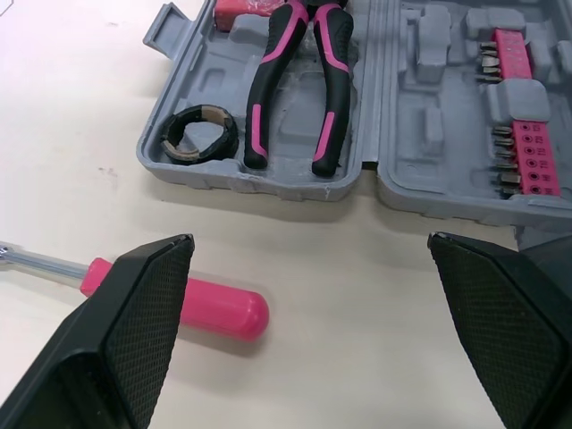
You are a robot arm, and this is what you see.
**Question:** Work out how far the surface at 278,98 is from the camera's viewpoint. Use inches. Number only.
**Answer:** 8.7

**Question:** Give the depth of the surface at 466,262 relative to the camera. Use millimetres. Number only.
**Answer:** 83

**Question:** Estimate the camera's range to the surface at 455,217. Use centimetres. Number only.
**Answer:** 17.5

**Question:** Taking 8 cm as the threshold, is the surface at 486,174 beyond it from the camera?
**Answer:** Yes.

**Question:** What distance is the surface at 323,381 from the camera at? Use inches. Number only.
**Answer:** 5.9

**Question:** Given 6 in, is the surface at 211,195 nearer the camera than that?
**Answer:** No.

